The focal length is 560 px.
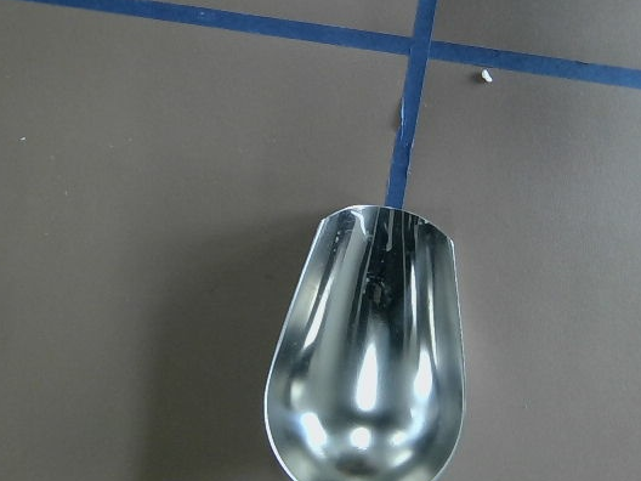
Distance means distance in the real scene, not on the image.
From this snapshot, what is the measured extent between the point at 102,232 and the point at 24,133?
0.072 meters

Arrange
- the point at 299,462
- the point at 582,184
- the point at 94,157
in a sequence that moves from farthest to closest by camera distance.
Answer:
the point at 94,157 → the point at 582,184 → the point at 299,462

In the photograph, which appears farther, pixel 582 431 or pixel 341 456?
pixel 582 431

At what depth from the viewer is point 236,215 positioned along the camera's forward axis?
1.036ft

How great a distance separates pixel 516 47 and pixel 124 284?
0.254 meters

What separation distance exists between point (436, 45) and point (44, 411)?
0.303 meters

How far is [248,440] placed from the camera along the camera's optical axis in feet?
1.056

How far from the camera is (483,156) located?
0.303 metres

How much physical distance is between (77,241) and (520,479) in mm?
281

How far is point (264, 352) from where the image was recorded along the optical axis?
318 millimetres

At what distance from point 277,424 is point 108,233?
0.143 m

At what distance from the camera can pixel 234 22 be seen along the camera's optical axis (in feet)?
1.020

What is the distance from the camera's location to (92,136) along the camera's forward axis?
320mm

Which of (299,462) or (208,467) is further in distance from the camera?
(208,467)

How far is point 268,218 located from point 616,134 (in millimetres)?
195

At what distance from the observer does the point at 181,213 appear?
0.318 metres

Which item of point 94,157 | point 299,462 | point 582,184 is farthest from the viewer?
point 94,157

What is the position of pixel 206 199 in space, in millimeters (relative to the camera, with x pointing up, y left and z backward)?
(23, 64, -317)

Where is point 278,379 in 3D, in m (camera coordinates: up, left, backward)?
(-0.070, 0.021, -0.285)

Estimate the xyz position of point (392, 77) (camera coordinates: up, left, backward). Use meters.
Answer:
(0.090, -0.040, -0.305)

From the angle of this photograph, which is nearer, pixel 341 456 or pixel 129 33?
pixel 341 456

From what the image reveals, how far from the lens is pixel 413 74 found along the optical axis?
0.304 metres

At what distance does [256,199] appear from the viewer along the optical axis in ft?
1.031
